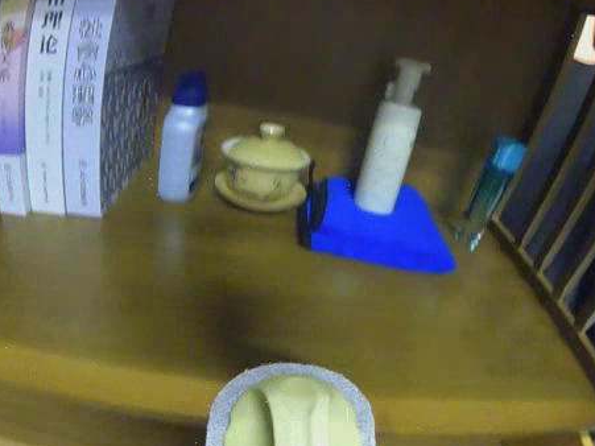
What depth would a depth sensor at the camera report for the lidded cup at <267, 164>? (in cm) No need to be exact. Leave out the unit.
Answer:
36
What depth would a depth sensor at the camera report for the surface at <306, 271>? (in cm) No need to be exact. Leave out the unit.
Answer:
33
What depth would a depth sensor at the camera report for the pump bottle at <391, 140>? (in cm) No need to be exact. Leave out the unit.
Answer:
39
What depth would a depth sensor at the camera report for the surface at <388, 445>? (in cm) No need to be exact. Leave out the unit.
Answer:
31
